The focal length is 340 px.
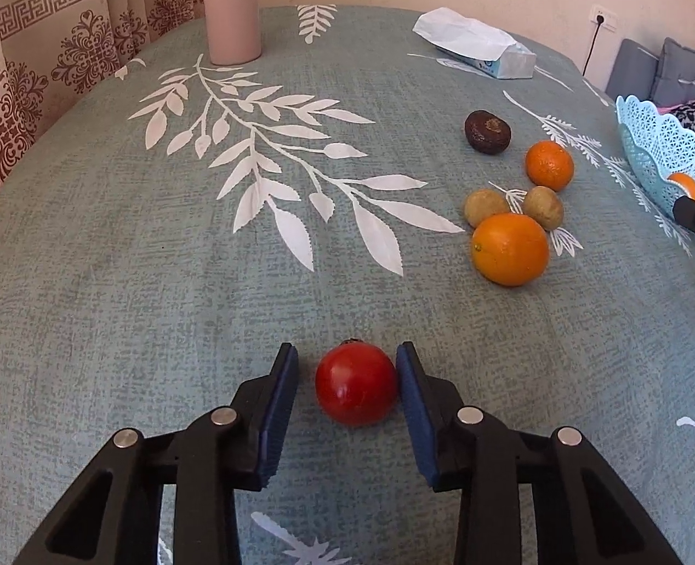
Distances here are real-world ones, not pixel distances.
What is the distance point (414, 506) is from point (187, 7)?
2.832 feet

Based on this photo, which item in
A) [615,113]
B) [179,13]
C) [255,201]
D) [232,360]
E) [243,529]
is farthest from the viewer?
[179,13]

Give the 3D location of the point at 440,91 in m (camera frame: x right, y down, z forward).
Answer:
(0.094, -0.190, 0.290)

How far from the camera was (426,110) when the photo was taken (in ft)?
0.869

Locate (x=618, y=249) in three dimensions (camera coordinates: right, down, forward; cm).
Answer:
(19.6, -2.1, 18.5)

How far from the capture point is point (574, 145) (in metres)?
0.264

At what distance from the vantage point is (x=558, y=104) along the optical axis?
322 millimetres

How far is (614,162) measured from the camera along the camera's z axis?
26.3cm

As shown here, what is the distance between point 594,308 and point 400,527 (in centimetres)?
15.2

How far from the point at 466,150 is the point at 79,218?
0.275 m

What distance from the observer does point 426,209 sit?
7.49 inches

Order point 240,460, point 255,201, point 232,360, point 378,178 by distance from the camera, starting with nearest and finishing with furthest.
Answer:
point 240,460
point 232,360
point 255,201
point 378,178

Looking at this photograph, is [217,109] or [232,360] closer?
[232,360]

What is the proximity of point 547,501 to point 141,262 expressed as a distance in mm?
189

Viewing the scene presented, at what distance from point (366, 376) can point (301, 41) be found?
437 mm

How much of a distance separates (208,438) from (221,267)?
0.328ft

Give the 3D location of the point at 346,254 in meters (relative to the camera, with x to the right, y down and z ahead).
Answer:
(0.000, -0.014, 0.166)

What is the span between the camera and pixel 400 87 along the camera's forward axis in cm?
28.6

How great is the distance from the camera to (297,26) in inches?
15.19

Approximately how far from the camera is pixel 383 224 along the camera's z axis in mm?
179

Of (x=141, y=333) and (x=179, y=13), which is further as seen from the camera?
(x=179, y=13)

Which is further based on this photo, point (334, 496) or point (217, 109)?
point (217, 109)

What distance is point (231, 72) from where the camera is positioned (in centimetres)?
28.9
